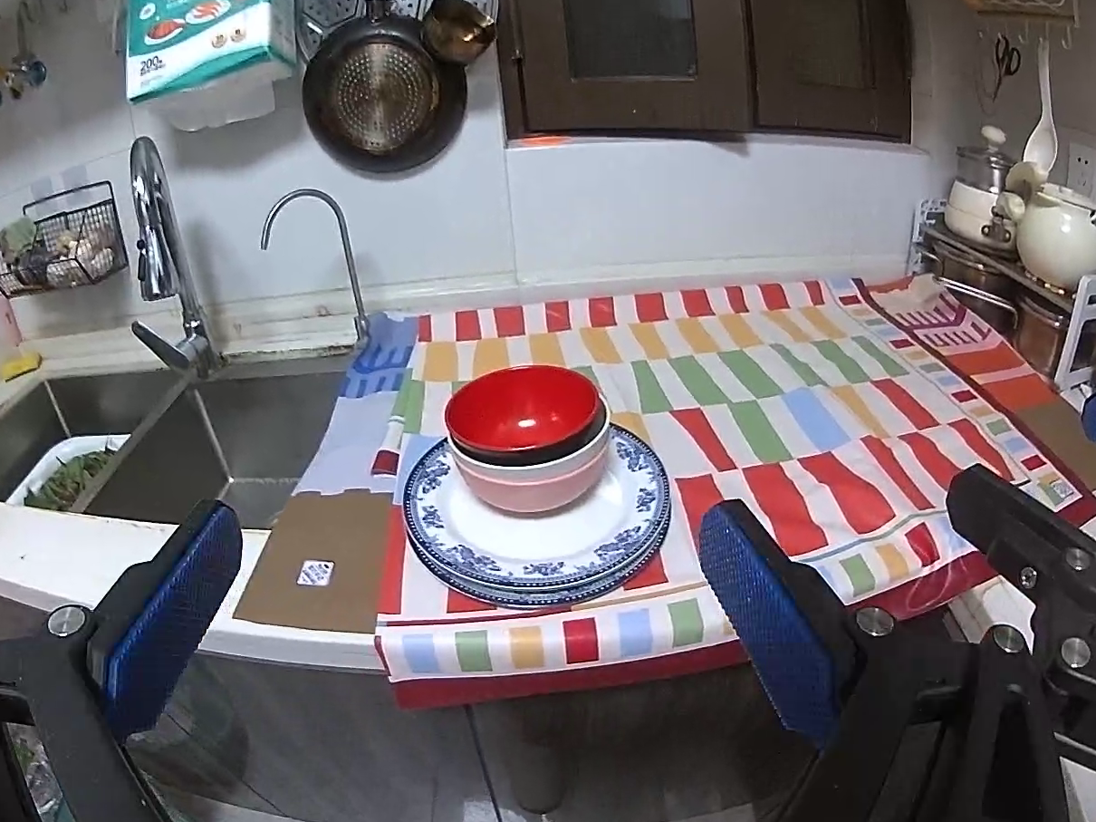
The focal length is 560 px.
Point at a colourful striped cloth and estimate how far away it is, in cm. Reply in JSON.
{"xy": [795, 401], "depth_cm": 54.0}
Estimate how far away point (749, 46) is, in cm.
71.2
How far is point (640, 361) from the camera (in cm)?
67.0
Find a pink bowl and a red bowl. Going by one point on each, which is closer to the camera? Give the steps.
Pink bowl: at (544, 496), depth ≈ 40.1 cm
Red bowl: at (539, 410), depth ≈ 46.8 cm
Compare the depths: 40.1 < 46.8
Answer: pink bowl
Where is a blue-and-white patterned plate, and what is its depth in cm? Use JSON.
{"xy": [594, 536], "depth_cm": 39.8}
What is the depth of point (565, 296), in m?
0.829
